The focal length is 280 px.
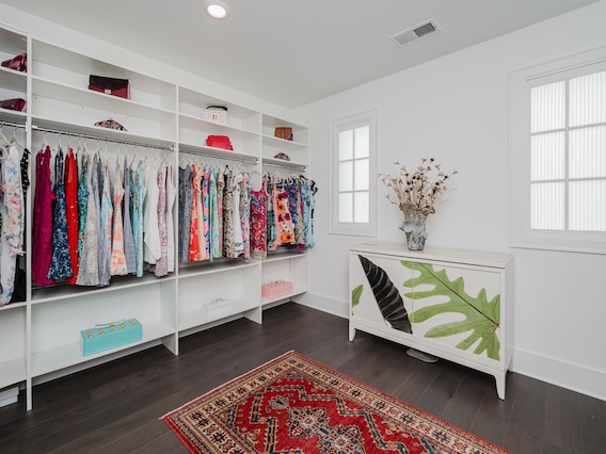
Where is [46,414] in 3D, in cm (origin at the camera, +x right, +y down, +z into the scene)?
(-154, 112, 173)

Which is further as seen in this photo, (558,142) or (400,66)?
(400,66)

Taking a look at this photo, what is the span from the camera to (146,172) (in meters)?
2.32

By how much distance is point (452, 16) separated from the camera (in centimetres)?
202

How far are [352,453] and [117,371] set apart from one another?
6.04ft

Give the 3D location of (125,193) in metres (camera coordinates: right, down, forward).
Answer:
(-1.35, -0.25, 2.18)

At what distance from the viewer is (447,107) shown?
254 centimetres

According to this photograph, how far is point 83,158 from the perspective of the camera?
2045 mm

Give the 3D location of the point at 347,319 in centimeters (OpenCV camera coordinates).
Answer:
(51, 106, 325)

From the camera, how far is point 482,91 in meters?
2.35

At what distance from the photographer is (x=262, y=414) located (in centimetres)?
171

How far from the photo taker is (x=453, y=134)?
2509 mm

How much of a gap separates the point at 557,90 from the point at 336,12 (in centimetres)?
169

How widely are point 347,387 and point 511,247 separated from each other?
1654 mm

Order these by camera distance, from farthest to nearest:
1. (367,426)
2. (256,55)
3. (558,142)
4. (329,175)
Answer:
(329,175)
(256,55)
(558,142)
(367,426)

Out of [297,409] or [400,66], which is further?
[400,66]

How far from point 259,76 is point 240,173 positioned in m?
1.02

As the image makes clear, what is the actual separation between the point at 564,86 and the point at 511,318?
1.72 m

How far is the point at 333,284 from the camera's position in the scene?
3.46 m

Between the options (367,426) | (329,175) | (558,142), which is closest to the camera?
(367,426)

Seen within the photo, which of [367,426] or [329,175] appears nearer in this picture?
[367,426]

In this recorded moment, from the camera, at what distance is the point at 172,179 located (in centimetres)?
245

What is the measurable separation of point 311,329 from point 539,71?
2918 mm
